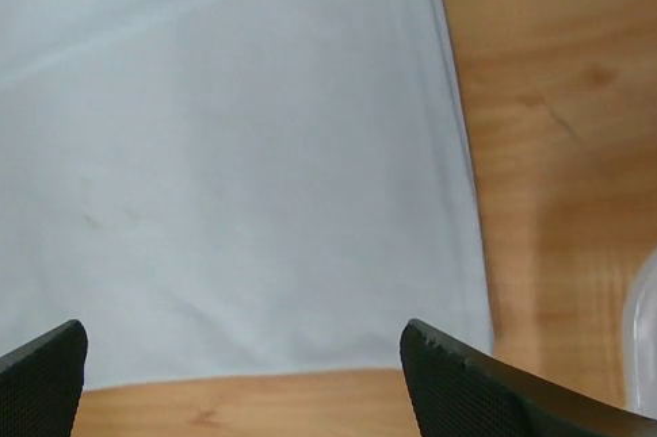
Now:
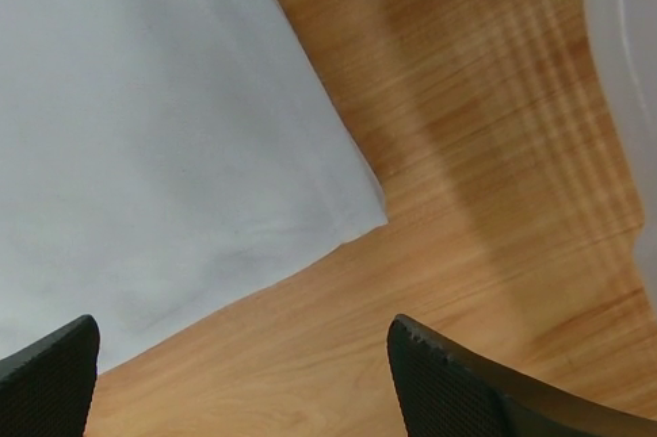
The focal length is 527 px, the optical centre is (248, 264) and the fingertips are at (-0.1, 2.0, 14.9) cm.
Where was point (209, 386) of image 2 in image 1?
[316, 417]
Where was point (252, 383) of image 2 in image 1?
[347, 428]
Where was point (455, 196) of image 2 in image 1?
[541, 365]
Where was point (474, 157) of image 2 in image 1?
[563, 346]
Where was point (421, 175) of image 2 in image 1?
[524, 342]
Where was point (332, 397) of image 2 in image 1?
out of view
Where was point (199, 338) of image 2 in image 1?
[328, 382]
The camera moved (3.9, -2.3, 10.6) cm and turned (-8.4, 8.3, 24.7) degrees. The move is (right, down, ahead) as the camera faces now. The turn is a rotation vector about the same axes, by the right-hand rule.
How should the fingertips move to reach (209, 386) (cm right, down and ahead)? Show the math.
Same point in image 1: (316, 417)
Lens distortion: small
With the camera's turn undone = (316, 417) rotated by (8.4, -8.3, -24.7) degrees = (280, 312)
Parallax in y = 312 − 386 = -74 px
Pixels from centre = 312 − 264 = 48 px
Depth = (focal length × move down − pixels from centre × move ahead) / parallax = (527 × (-2.3) − 48 × 10.6) / (-74) = (-1212.1 − 508.8) / (-74) = -1720.9 / (-74) = 23.3 cm
Right of the camera = (x − centre x) × depth / focal length = (209 − 248) × 23.3 / 527 = -1.7 cm
Down from the camera = (y − centre y) × depth / focal length = (386 − 264) × 23.3 / 527 = 5.4 cm
From the fingertips = (right, down, depth) − fingertips = (-1.7, 5.4, 23.3) − (-0.1, 2.0, 14.9) = (-1.6, 3.4, 8.4) cm
Would the fingertips close on that exact spot? no
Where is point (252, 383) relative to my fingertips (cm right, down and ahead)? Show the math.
Same point in image 1: (347, 428)
Lens distortion: small
With the camera's turn undone = (347, 428) rotated by (8.4, -8.3, -24.7) degrees = (310, 309)
Parallax in y = 309 − 383 = -74 px
Pixels from centre = 309 − 264 = 45 px
Depth = (focal length × move down − pixels from centre × move ahead) / parallax = (527 × (-2.3) − 45 × 10.6) / (-74) = (-1212.1 − 477) / (-74) = -1689.1 / (-74) = 22.8 cm
Right of the camera = (x − centre x) × depth / focal length = (252 − 248) × 22.8 / 527 = 0.2 cm
Down from the camera = (y − centre y) × depth / focal length = (383 − 264) × 22.8 / 527 = 5.1 cm
From the fingertips = (right, down, depth) − fingertips = (0.2, 5.1, 22.8) − (-0.1, 2.0, 14.9) = (0.3, 3.1, 7.9) cm
Would the fingertips close on that exact spot? no
